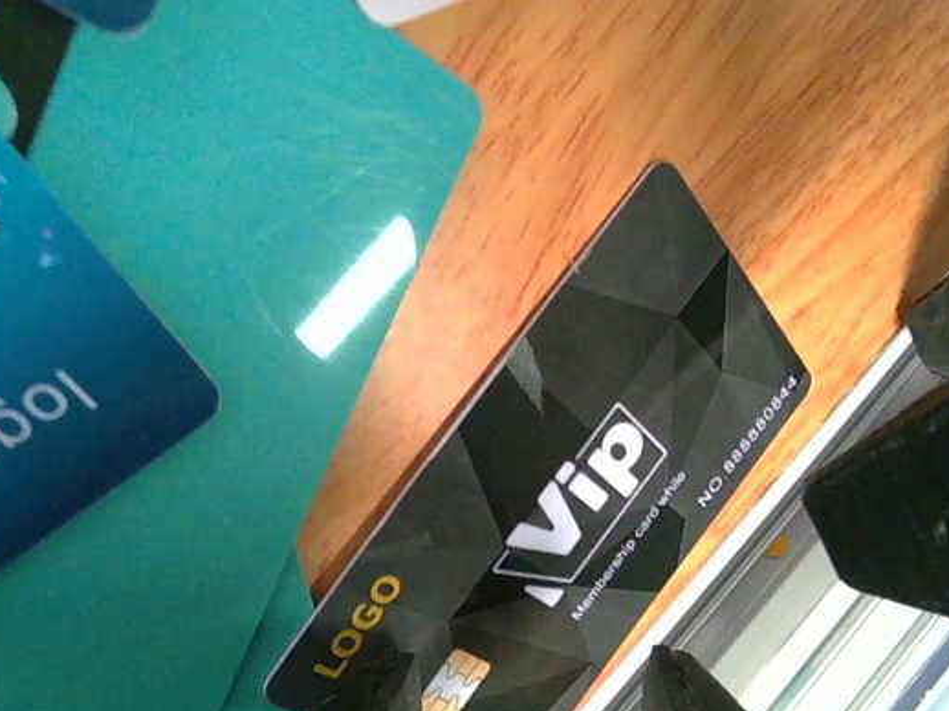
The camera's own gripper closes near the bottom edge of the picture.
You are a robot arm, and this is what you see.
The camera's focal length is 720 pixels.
camera-to-black VIP card located at (541, 530) distance (cm): 10.3
claw tip to the teal card located at (257, 156) distance (cm): 7.1
fingertips to the blue chip card located at (74, 389) (cm): 6.4
